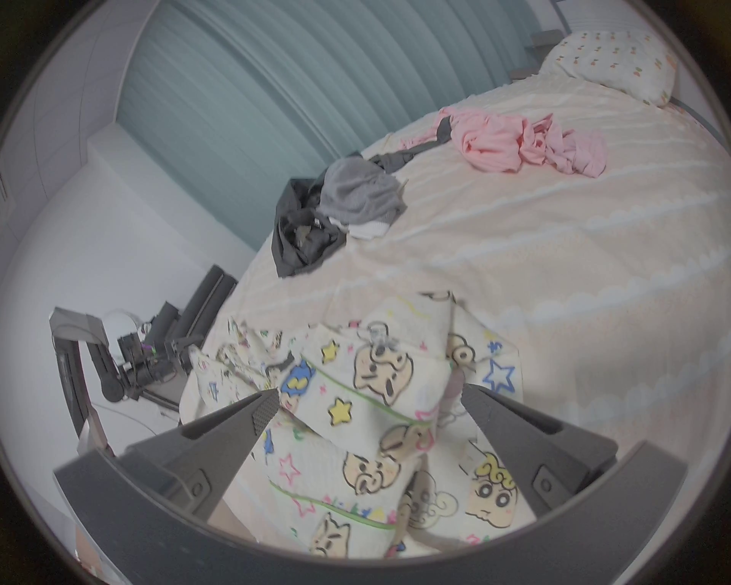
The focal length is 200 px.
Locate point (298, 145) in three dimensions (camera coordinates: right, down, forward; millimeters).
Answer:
(-519, -1155, 1267)

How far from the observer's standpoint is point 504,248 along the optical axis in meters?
0.165

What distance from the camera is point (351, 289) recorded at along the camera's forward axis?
271 mm

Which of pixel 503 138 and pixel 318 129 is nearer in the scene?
pixel 503 138

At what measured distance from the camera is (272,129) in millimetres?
1161

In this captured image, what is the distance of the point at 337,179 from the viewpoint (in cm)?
36.4

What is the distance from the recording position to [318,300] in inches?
12.37

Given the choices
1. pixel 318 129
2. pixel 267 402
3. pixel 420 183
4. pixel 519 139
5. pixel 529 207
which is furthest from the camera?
pixel 318 129

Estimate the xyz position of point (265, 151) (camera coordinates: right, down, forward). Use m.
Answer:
(-0.837, -1.190, 1.323)

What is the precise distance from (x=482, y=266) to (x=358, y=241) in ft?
0.706

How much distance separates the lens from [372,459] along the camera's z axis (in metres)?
0.115

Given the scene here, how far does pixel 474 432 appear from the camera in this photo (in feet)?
0.341

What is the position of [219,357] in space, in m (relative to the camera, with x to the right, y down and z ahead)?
(-0.337, 0.147, 0.380)

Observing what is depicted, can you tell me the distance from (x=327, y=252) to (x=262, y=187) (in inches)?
71.10

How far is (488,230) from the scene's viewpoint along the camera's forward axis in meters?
0.187

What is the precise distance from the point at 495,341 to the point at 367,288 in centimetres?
16.0

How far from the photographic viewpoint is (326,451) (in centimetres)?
13.0

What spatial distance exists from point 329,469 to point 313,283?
0.293 m

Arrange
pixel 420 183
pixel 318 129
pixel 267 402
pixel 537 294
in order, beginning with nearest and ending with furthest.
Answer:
pixel 267 402 < pixel 537 294 < pixel 420 183 < pixel 318 129

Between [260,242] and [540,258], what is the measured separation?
261.0 cm

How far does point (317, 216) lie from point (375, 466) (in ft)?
1.339

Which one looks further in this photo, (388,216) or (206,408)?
(206,408)
